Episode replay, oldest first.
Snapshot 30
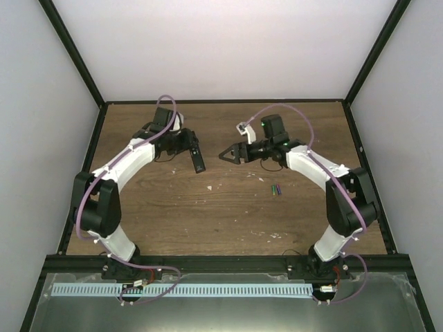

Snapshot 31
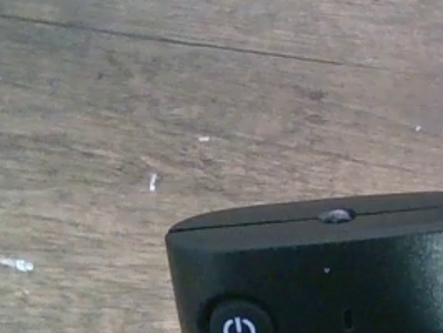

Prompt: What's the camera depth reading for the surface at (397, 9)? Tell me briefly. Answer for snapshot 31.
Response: From the lens, the surface at (397, 9) is about 27.8 centimetres away.

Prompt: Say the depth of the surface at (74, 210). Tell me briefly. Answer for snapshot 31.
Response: The z-distance from the camera to the surface at (74, 210) is 22.1 centimetres.

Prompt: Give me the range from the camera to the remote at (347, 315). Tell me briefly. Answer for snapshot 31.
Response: Along the camera's viewing axis, the remote at (347, 315) is 7.2 centimetres out.

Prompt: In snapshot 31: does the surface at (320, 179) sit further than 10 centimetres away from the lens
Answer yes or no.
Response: Yes.

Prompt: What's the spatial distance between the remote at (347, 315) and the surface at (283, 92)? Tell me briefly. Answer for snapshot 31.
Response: The remote at (347, 315) and the surface at (283, 92) sit about 18.7 centimetres from each other.

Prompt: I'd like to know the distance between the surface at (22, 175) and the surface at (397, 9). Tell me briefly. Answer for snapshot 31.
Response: The 3D distance between the surface at (22, 175) and the surface at (397, 9) comes to 16.5 centimetres.

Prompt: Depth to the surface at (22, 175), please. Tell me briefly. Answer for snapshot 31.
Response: The depth of the surface at (22, 175) is 21.7 centimetres.

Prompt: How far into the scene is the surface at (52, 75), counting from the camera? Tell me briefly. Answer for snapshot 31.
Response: The surface at (52, 75) appears at a camera distance of 22.5 centimetres.

